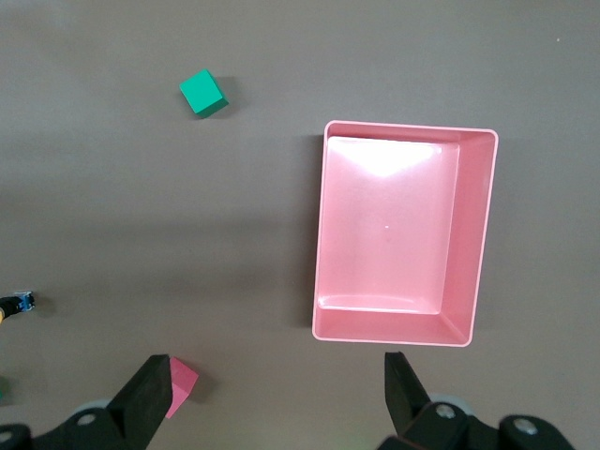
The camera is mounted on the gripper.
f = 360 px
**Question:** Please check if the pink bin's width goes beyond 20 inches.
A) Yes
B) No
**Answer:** B) No

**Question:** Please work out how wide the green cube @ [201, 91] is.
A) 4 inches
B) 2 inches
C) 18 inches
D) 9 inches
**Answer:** B) 2 inches

